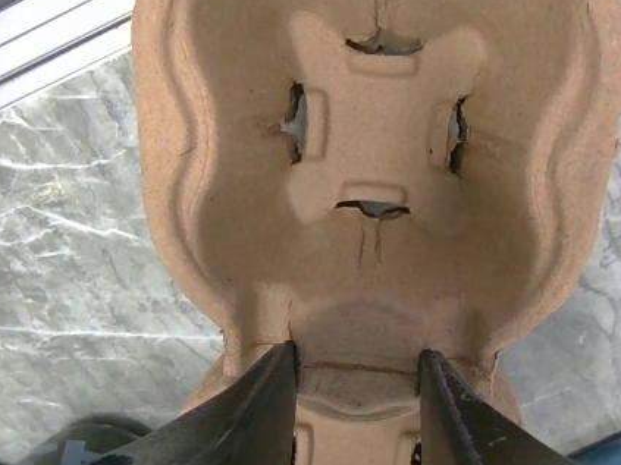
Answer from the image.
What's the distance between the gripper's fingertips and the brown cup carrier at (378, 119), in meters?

The gap is 0.066 meters.

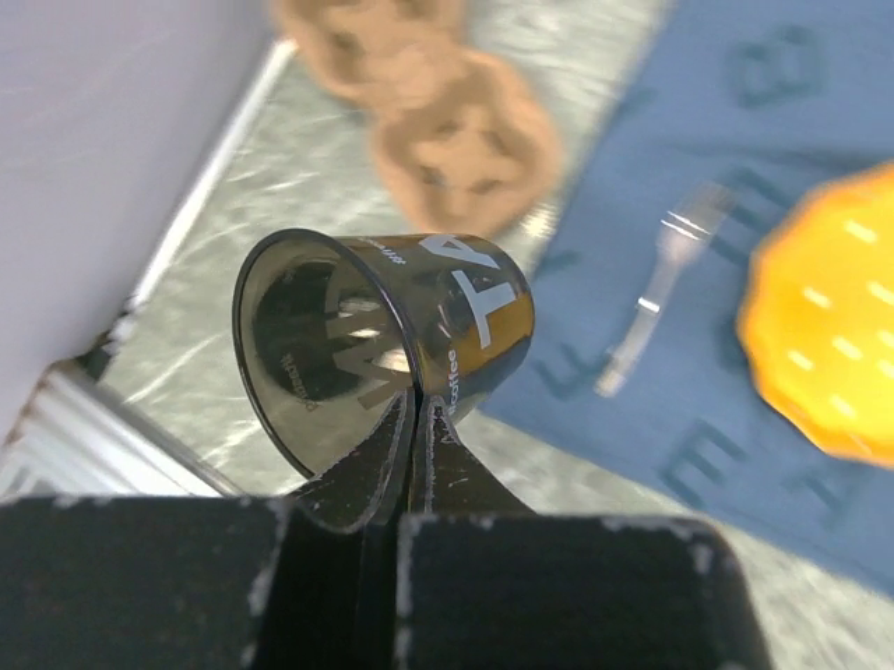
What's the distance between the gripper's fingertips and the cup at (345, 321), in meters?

The gap is 0.070 meters.

